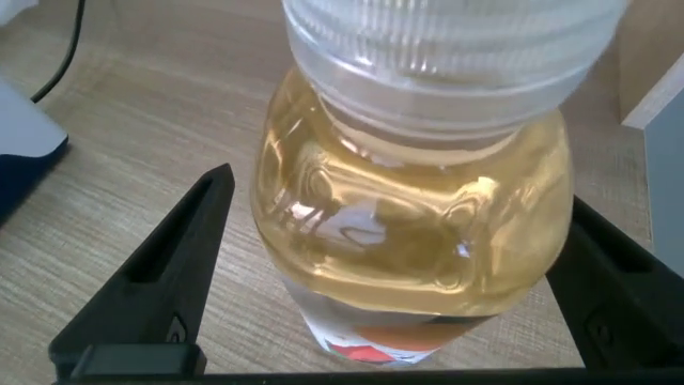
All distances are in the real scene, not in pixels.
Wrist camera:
[request] how far is it pixel (22, 76) to pixel (262, 368)
[reply] 349 mm
[request] How far away from the viewer does pixel (25, 299) sit?
[reply] 193 mm
[request] Out of pixel (184, 147) and pixel (56, 233), which is closer in?
[reply] pixel (56, 233)
[request] How far does the camera sit from pixel (90, 119)?
[reply] 279 mm
[request] I wonder if pixel (262, 368) is further away from the camera than pixel (22, 76). Write 1 for yes and 0 for no.
[reply] 0
